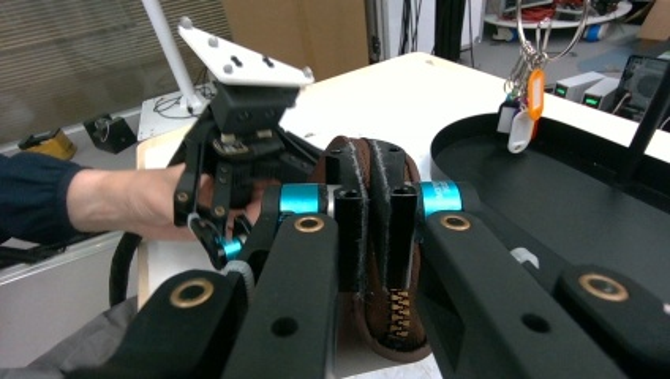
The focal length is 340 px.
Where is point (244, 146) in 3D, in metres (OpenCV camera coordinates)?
(-0.060, -0.029, 0.229)

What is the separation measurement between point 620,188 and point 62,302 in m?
1.55

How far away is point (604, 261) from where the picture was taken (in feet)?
0.84

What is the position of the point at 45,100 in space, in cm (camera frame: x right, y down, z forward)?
(-178.5, -54.7, 210.0)

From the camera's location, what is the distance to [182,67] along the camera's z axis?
200.8 cm

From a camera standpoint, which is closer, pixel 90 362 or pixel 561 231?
pixel 561 231

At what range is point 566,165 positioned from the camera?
1.149 feet

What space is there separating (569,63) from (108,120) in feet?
9.64

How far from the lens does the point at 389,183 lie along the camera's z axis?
0.297 ft

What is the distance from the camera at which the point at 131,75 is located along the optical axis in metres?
2.25

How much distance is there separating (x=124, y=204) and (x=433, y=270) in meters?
0.28

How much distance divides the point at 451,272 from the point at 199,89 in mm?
2343

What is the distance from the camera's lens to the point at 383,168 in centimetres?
9.7

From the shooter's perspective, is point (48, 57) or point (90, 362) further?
point (48, 57)

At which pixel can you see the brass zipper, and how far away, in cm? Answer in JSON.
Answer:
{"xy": [398, 308], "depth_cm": 10.1}

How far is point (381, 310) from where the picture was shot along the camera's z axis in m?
0.10

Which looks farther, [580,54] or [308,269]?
[580,54]

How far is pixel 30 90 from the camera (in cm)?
204.6
